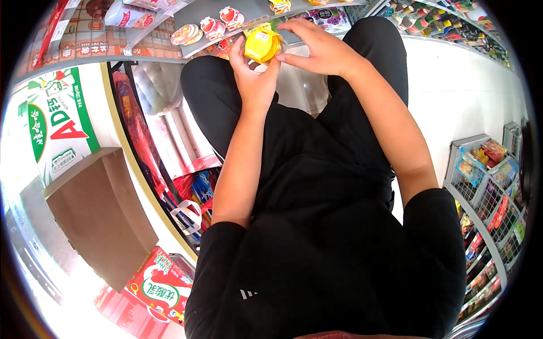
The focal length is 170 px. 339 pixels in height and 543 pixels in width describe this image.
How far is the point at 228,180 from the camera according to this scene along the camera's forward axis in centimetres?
33.9

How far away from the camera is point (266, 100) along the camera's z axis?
1.010ft

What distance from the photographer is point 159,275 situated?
0.392 metres

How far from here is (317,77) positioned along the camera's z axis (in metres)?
0.780

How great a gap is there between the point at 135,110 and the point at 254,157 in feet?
1.251

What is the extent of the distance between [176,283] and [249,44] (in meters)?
0.733

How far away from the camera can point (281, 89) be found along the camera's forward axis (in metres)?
0.854

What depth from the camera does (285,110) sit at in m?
0.403

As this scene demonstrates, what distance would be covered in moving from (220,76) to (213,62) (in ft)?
0.157

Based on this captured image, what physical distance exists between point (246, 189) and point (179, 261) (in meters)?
0.429

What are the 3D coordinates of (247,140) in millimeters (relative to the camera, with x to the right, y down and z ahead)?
(-41, -48, 324)

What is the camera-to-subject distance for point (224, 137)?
0.366 m

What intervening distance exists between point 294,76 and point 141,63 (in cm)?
76.3

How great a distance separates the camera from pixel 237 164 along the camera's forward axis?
0.332 m

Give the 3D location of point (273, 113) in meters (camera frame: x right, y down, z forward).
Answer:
(0.009, -0.119, 0.386)

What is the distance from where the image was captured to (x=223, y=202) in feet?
1.124

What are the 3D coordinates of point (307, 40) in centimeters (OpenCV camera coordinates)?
(6.4, -21.1, 23.0)
